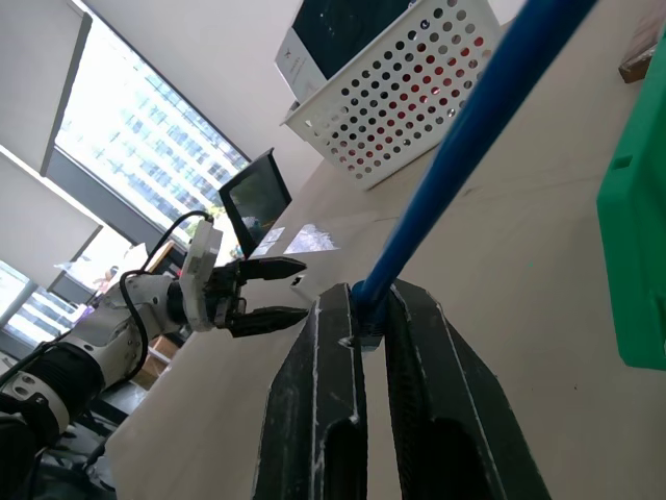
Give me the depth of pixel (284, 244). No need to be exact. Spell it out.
seven hundred five millimetres
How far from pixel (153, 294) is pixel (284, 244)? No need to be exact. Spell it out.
three hundred fourteen millimetres
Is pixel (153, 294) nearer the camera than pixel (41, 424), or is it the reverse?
pixel (41, 424)
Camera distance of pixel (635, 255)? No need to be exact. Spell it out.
one hundred thirty-five millimetres
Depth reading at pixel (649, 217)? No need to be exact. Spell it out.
one hundred thirty-nine millimetres
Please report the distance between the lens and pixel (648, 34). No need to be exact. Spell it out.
three hundred twenty-two millimetres
